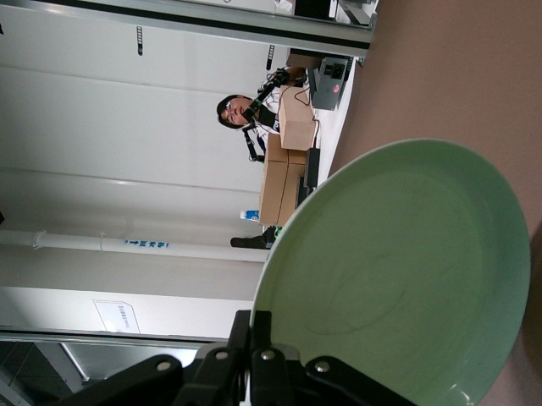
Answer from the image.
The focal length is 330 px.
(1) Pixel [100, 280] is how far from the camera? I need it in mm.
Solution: approximately 2875 millimetres
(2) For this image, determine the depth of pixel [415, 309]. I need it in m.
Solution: approximately 0.192 metres
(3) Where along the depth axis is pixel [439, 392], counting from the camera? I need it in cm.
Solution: approximately 19.7 centimetres
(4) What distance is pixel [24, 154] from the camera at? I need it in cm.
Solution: approximately 271.9 centimetres
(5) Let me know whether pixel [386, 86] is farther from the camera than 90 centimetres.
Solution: no
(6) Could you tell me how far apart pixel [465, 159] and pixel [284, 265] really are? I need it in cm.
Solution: approximately 10.3 centimetres
